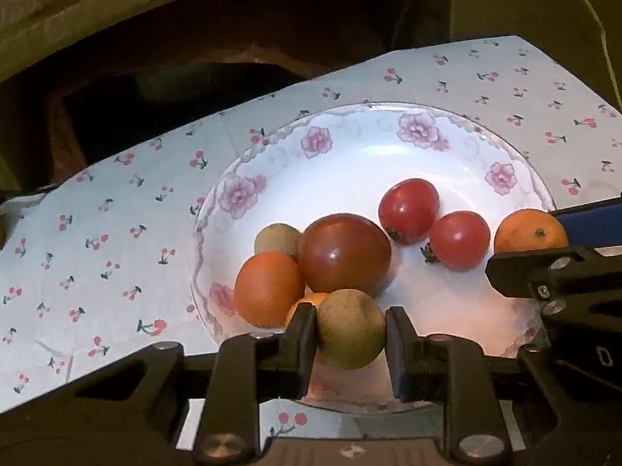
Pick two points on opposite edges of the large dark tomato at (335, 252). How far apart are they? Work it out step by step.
True span: about 4.3 cm
Endpoints: (298, 250), (392, 256)
Span in pixels = sqrt((392 - 298)^2 + (256 - 250)^2) = 94 px
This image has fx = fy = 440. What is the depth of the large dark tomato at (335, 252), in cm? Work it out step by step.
Depth = focal length * true span / span in pixels = 440 * 4.3 / 94 = 20.1 cm
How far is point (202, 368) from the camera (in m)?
0.095
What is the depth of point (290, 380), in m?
0.105
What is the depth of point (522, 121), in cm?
29.8
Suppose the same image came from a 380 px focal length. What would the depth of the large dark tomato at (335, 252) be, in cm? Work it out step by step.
Depth = focal length * true span / span in pixels = 380 * 4.3 / 94 = 17.4 cm
